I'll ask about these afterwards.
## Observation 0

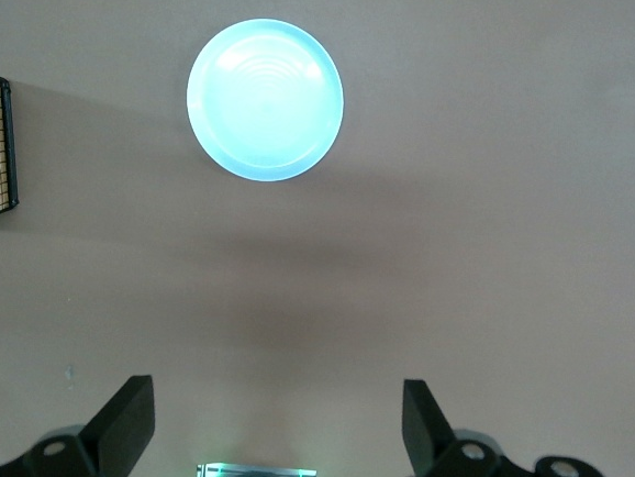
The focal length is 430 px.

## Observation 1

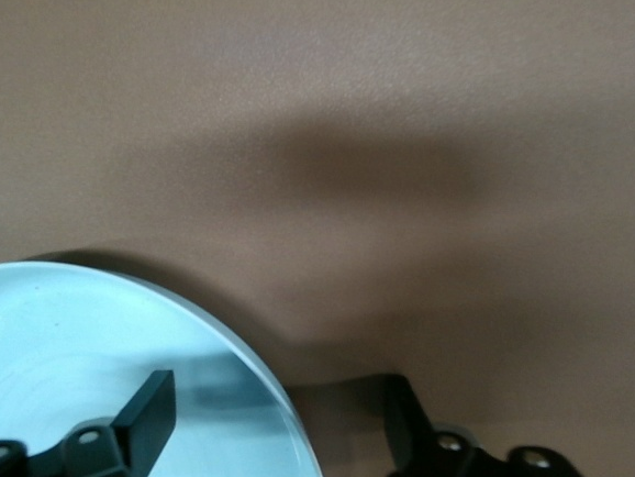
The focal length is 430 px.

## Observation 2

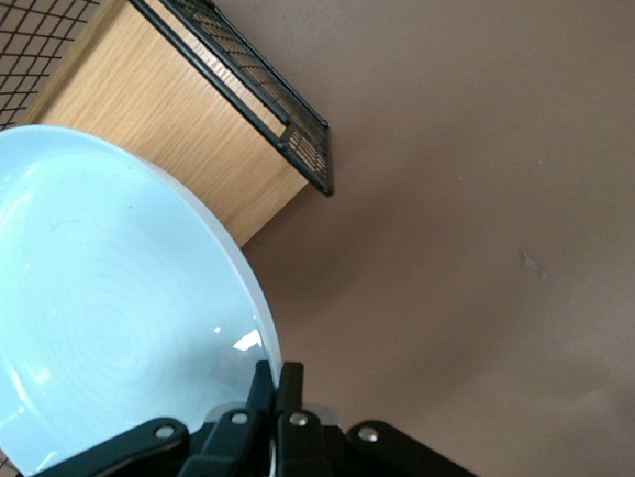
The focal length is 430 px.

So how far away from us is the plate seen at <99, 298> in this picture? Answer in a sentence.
Along the camera's viewing axis, the plate seen at <99, 298> is 0.181 metres out.
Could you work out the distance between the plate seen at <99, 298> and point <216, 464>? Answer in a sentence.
Between the plate seen at <99, 298> and point <216, 464>, the distance is 0.116 metres.
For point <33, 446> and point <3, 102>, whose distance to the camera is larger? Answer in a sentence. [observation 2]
Comparing point <33, 446> with point <3, 102>, the object at greater depth is point <3, 102>.
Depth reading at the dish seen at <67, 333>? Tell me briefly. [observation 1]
The depth at the dish seen at <67, 333> is 0.155 metres.
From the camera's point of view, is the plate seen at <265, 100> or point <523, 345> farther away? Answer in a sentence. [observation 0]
For point <523, 345> versus the plate seen at <265, 100>, the deeper object is point <523, 345>.
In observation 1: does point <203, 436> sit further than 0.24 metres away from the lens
no
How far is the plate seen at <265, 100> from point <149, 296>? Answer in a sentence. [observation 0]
Taking depth into account, the plate seen at <265, 100> and point <149, 296> are 0.311 metres apart.
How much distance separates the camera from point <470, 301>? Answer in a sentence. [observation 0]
The estimated depth of point <470, 301> from the camera is 0.622 metres.
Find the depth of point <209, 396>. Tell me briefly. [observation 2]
Point <209, 396> is at a depth of 0.175 metres.
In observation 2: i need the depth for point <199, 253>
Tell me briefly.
Point <199, 253> lies at roughly 0.156 metres from the camera.
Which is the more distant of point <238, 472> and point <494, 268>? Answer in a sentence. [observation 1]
Between point <238, 472> and point <494, 268>, the greater distance from the camera belongs to point <238, 472>.
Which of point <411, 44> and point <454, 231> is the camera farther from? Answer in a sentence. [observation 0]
Of point <411, 44> and point <454, 231>, the one farther from the camera is point <454, 231>.
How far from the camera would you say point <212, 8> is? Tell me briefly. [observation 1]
The z-distance from the camera to point <212, 8> is 0.127 metres.
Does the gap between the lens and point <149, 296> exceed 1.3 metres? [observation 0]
no
